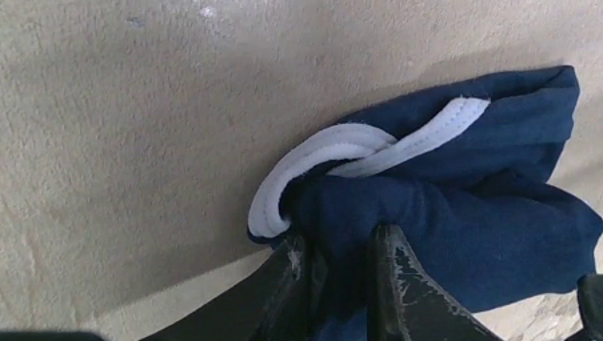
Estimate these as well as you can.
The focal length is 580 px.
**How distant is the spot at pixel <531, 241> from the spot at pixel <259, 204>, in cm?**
7.5 cm

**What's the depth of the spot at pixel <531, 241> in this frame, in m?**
Roughly 0.153 m.

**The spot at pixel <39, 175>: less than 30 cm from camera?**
Yes

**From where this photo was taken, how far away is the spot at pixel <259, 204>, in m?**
It's about 0.142 m away.

